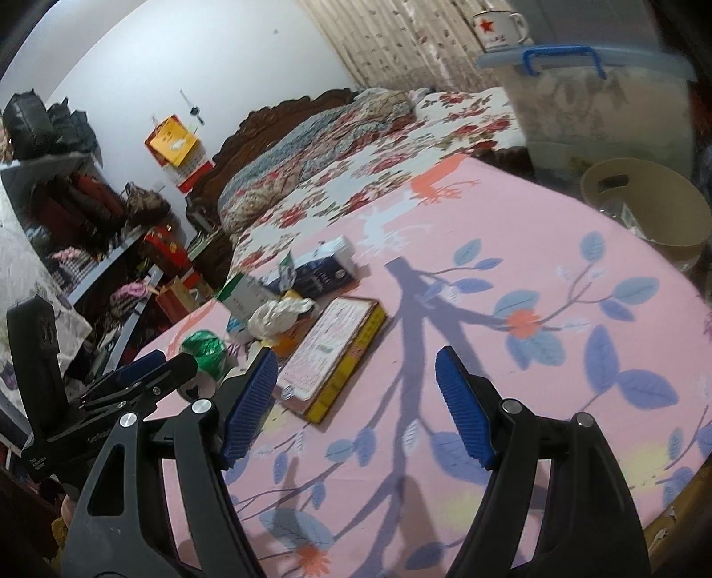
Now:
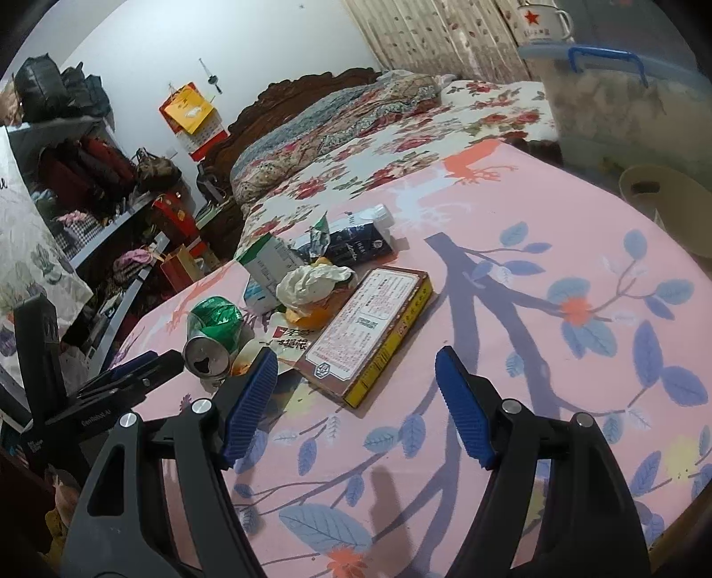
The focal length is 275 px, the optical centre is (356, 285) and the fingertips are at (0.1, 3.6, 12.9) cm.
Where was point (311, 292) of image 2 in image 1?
[277, 324]
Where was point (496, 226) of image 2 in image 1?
[452, 245]
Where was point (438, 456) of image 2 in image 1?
[387, 465]
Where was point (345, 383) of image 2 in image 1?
[305, 403]
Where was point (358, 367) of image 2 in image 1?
[316, 389]
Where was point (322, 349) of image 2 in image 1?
[288, 373]
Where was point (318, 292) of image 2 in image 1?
[284, 324]
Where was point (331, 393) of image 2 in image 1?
[296, 412]
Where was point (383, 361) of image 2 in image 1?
[340, 382]
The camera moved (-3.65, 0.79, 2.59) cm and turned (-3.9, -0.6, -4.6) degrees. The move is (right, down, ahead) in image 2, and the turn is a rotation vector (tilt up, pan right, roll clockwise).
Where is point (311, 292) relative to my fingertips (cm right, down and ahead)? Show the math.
In image 1: (277, 324)
Lens distortion: too large to triangulate
Depth ≈ 22.6 cm
Right of the camera = (x - centre x) * depth / focal length = (311 - 356) * 22.6 / 275 = -3.7 cm
Down from the camera = (y - centre y) * depth / focal length = (292 - 285) * 22.6 / 275 = 0.6 cm
From the fingertips = (right, down, depth) - fingertips = (-3.7, 0.6, 22.6) - (0.1, 3.6, 12.9) = (-3.8, -3.0, 9.7) cm
Between the fingers? no
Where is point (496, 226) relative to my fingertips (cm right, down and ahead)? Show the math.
In image 1: (452, 245)
Lens distortion: too large to triangulate
Depth ≈ 26.2 cm
Right of the camera ≈ 15.1 cm
Down from the camera ≈ -6.4 cm
From the fingertips = (right, down, depth) - fingertips = (15.1, -6.4, 26.2) - (0.1, 3.6, 12.9) = (15.0, -10.0, 13.3) cm
Between the fingers? no
